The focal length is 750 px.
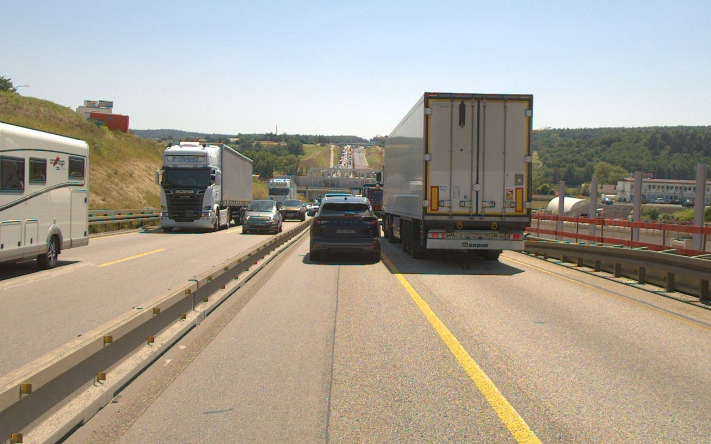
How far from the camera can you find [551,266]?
60.0 ft

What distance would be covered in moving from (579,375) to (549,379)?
15.2 inches

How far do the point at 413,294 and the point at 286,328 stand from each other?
12.5 ft

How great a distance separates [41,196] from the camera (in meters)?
14.9

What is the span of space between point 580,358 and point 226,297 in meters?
5.68

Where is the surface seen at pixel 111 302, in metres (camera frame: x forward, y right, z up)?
(10.87, -3.51, -1.10)

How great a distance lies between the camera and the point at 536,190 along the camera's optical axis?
1755 centimetres

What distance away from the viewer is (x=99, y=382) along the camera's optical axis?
5.56 metres

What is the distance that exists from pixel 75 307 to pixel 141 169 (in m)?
63.7

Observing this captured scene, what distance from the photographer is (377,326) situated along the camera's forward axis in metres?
9.35

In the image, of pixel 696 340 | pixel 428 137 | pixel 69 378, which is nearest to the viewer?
pixel 69 378

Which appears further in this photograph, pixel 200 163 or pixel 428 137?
pixel 200 163

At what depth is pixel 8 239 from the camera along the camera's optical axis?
1353cm

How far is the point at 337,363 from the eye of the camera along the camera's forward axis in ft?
23.2

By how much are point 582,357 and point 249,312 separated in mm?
4546

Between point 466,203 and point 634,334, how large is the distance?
8846 millimetres

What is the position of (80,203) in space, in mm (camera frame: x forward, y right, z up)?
(17219, -6289, 410)

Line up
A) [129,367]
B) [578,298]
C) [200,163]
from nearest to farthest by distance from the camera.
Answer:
[129,367] < [578,298] < [200,163]

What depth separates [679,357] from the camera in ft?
25.0

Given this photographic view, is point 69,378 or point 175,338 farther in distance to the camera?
point 175,338

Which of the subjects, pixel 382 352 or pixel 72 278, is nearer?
pixel 382 352

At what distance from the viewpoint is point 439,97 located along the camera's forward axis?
686 inches

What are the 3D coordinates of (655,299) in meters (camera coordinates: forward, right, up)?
(12.19, 4.84, -1.20)
